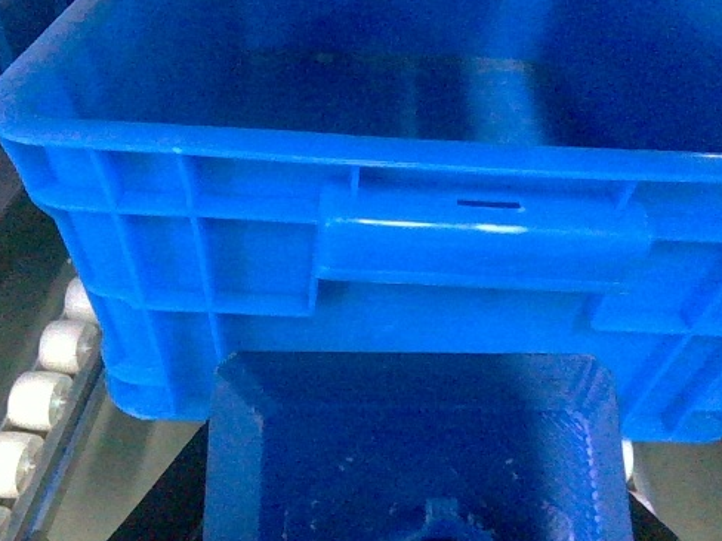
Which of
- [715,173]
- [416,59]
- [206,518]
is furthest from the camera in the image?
[416,59]

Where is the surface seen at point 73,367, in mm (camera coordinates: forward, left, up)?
(324, 160, -54)

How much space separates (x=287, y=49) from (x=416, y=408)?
1.844ft

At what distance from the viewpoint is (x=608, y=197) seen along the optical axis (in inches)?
7.33

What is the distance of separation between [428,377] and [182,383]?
0.223 m

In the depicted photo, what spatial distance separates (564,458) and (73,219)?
0.188m

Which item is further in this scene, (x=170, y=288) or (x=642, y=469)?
(x=642, y=469)

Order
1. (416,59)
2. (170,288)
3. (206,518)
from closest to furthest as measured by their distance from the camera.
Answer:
(206,518)
(170,288)
(416,59)

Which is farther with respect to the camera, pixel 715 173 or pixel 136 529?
pixel 715 173

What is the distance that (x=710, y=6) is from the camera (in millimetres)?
327

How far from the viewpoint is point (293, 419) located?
6.0 cm

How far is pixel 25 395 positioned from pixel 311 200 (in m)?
0.210

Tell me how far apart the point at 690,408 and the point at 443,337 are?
0.404 ft

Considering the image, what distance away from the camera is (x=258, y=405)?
0.061m

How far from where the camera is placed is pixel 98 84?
0.789 feet

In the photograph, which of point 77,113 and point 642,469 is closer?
point 77,113

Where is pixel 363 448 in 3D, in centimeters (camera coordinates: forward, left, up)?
(6.0, 0.0, -1.8)

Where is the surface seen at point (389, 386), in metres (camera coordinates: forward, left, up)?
(0.065, -0.003, -0.013)

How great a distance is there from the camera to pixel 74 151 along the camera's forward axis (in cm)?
18.0

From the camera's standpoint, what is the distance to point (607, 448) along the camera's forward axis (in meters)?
0.063

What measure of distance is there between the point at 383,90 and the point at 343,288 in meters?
0.362

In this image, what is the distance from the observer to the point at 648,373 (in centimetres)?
25.2

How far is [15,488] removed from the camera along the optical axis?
0.892ft
